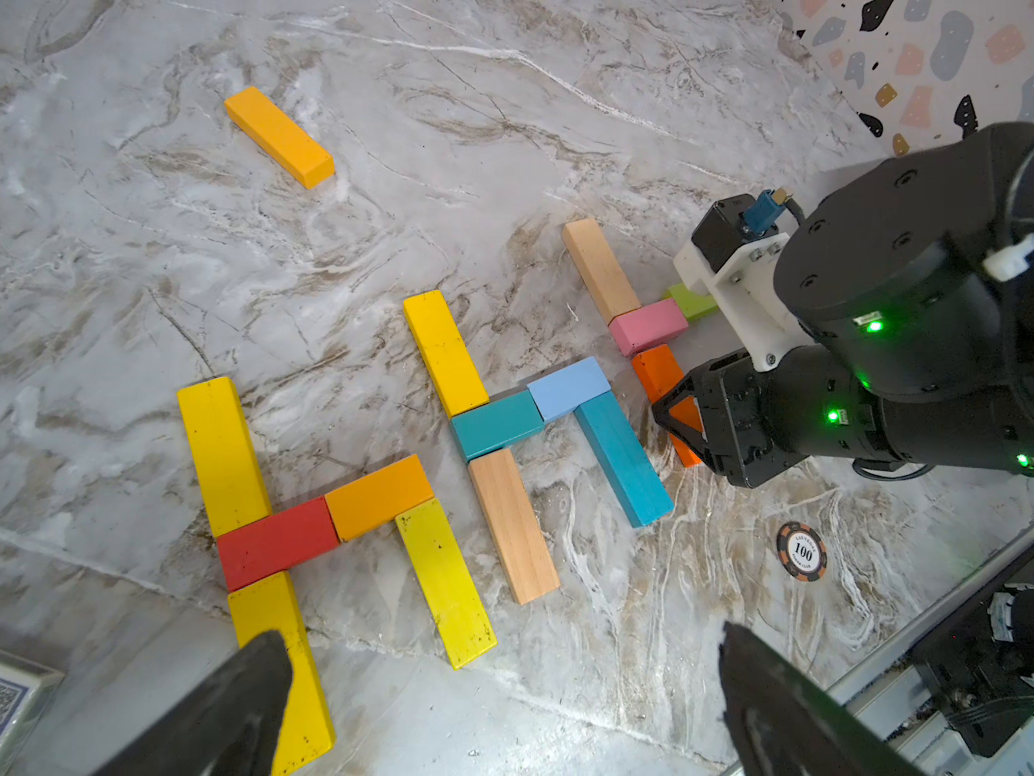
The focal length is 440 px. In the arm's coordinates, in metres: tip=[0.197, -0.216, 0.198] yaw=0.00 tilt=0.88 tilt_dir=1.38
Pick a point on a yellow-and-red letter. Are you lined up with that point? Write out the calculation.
Yellow-and-red letter: at (275, 541)
Where the gripper would land if lowered vertically: (436, 617)
Gap right in the image ≈ -0.093 m
Gap up in the image ≈ 0.038 m
Image right, in the arm's axes = (cos(yaw), sin(yaw)) = (cos(0.00), sin(0.00)) = (1.000, 0.000)
Image up, in the arm's axes = (-sin(yaw), cos(yaw)) = (0.000, 1.000)
Move = gap right * image right + gap up * image up = -0.093 * (1.000, 0.000) + 0.038 * (0.000, 1.000) = (-0.093, 0.038) m
Target = tip + move = (0.197, -0.216) + (-0.093, 0.038) = (0.104, -0.178) m
Distance to move = sqrt((-0.093)^2 + 0.038^2) = 0.100 m
Lined up (within 0.02 m)? 0.100 >= 0.02, so no
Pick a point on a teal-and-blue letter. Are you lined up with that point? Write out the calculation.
Teal-and-blue letter: at (498, 425)
Where the gripper would land if lowered vertically: (436, 617)
Gap right in the image ≈ 0.036 m
Gap up in the image ≈ 0.112 m
Image right, in the arm's axes = (cos(yaw), sin(yaw)) = (cos(0.00), sin(0.00)) = (1.000, 0.000)
Image up, in the arm's axes = (-sin(yaw), cos(yaw)) = (0.000, 1.000)
Move = gap right * image right + gap up * image up = 0.036 * (1.000, 0.000) + 0.112 * (0.000, 1.000) = (0.036, 0.112) m
Target = tip + move = (0.197, -0.216) + (0.036, 0.112) = (0.233, -0.104) m
Distance to move = sqrt(0.036^2 + 0.112^2) = 0.118 m
Lined up (within 0.02 m)? 0.118 >= 0.02, so no
